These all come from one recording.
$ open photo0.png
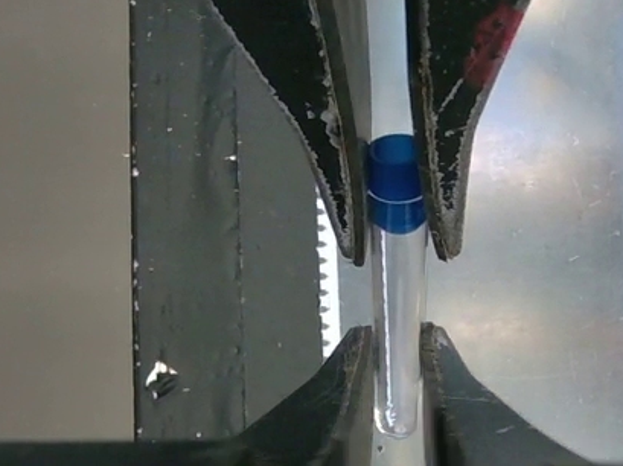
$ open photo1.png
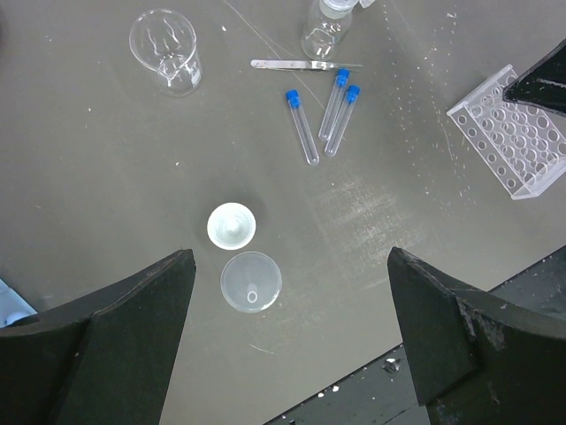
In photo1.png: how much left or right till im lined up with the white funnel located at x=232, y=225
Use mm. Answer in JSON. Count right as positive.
{"right_mm": -57}
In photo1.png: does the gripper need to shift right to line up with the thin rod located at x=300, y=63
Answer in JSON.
{"estimate": true}
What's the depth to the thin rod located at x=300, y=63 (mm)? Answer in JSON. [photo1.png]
{"estimate_mm": 387}
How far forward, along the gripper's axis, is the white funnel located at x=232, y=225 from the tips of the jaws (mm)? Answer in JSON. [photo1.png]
{"estimate_mm": 129}
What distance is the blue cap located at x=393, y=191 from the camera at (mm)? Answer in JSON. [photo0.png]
{"estimate_mm": 107}
